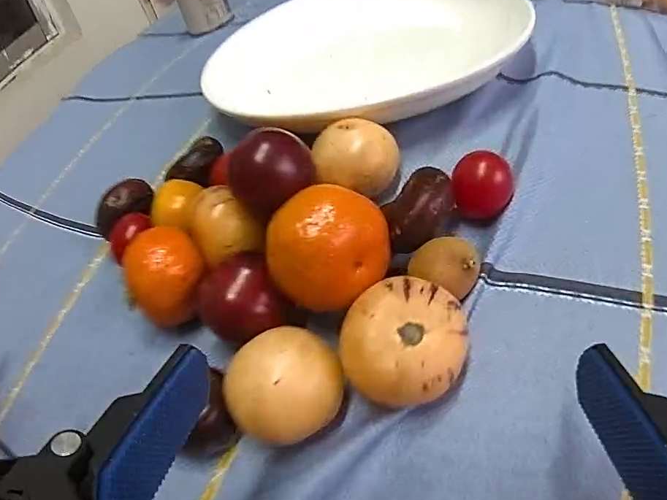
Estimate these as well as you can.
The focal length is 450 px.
**Would a person carrying the large orange at [326, 236] over to the dark wrinkled round fruit at [127, 196] have to move it toward the right or the left side of the photo?**
left

**Answer right or left: where is the white shallow plate at [387, 48] relative to the dark wrinkled round fruit at [127, 196] in the photo?**
right

**Which direction, right or left, gets the white shallow plate at [387, 48] over to the pale fruit at [281, 384]?**
left

**For moving the large orange at [326, 236] to the pale fruit at [281, 384], state the direction in the image: up or down.**
down

**If the pale fruit at [281, 384] were slid to the white shallow plate at [387, 48], which way would it move in the image, down or up?**
up

**Compared with 3 centimeters, is the large orange at [326, 236] wider?**
yep

**With the white shallow plate at [387, 48] as the reference, is the dark wrinkled round fruit at [127, 196] down or up on screen?**
down

**Would getting the dark wrinkled round fruit at [127, 196] to the pale fruit at [281, 384] involve moving it closer to the camera or farther from the camera?**
closer

